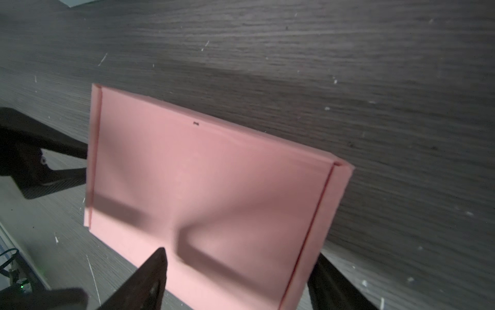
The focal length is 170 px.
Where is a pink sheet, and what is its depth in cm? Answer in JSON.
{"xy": [200, 186], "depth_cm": 9.2}
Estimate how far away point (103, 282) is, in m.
0.233
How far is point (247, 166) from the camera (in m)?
0.081
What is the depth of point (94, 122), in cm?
11.7
